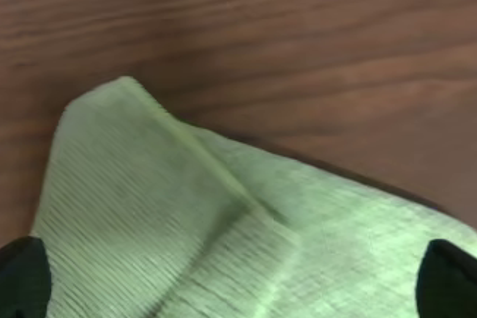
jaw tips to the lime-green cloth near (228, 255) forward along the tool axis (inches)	2.5
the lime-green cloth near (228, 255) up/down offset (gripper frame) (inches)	2.4 down
